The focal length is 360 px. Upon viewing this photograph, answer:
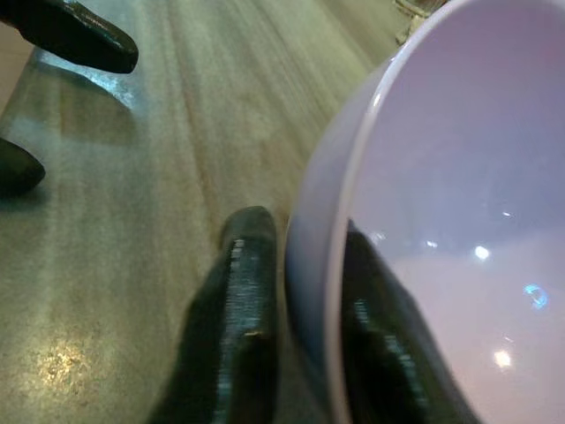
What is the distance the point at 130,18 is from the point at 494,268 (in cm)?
24.3

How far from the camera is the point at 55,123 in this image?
153mm

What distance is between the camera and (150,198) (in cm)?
14.7

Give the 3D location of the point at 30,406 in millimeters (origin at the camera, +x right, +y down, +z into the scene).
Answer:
(-68, 54, 95)

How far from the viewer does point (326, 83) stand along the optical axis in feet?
0.824

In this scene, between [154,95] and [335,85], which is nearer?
[154,95]

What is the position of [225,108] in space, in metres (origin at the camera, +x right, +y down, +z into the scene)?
(-0.032, -0.054, 0.198)

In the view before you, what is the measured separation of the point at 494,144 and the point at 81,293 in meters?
0.158

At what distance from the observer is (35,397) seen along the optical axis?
97mm

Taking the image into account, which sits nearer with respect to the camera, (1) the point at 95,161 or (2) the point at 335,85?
(1) the point at 95,161

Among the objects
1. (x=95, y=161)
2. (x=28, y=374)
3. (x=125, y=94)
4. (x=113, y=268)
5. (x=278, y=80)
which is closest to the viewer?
(x=28, y=374)

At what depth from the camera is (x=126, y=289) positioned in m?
0.122

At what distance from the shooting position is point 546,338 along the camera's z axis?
5.53 inches

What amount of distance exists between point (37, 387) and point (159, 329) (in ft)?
0.113

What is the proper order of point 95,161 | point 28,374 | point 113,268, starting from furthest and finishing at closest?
point 95,161
point 113,268
point 28,374

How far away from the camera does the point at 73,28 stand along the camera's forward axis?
16.5 centimetres

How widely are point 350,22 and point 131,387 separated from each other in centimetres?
34.2

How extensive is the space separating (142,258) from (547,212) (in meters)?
0.163

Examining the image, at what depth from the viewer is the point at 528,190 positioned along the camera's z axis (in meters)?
0.146

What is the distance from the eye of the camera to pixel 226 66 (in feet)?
0.732

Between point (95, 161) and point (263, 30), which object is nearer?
point (95, 161)

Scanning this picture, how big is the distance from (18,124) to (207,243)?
0.306 ft

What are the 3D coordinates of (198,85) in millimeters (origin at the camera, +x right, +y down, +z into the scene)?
(-48, -69, 202)
